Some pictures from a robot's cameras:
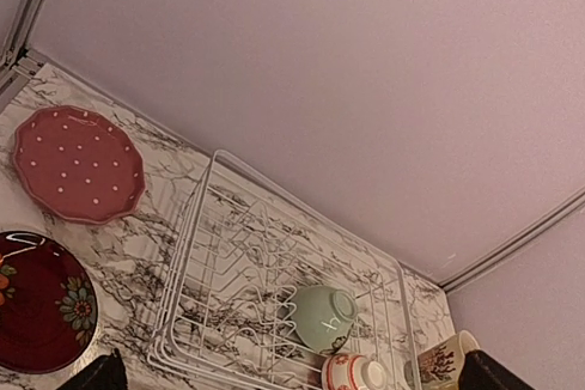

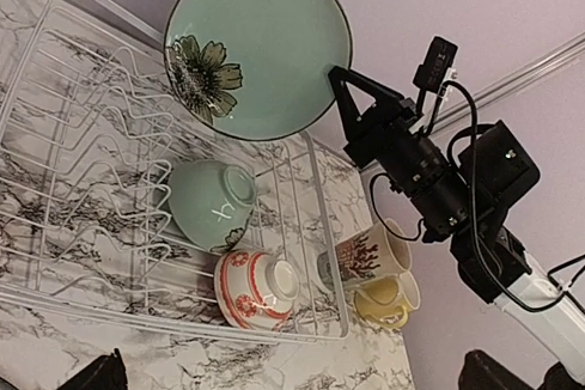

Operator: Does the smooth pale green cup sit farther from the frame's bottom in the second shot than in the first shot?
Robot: yes
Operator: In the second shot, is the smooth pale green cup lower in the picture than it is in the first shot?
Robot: no
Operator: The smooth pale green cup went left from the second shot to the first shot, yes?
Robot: no
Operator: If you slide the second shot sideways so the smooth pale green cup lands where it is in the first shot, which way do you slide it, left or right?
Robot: right
